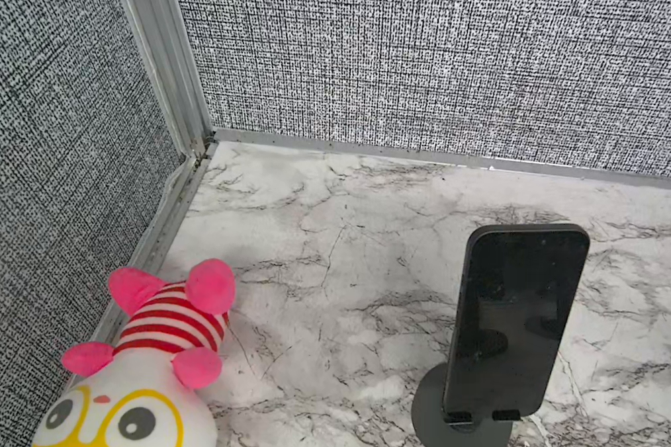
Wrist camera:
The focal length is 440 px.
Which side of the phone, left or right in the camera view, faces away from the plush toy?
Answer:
right
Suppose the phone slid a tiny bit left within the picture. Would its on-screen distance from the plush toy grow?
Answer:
no
